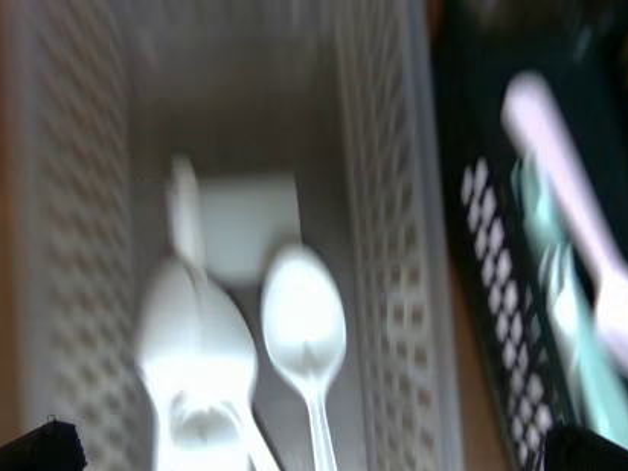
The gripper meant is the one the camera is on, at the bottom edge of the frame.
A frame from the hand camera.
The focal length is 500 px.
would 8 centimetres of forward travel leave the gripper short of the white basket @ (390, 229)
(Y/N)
Y.
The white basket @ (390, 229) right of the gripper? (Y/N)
Y.
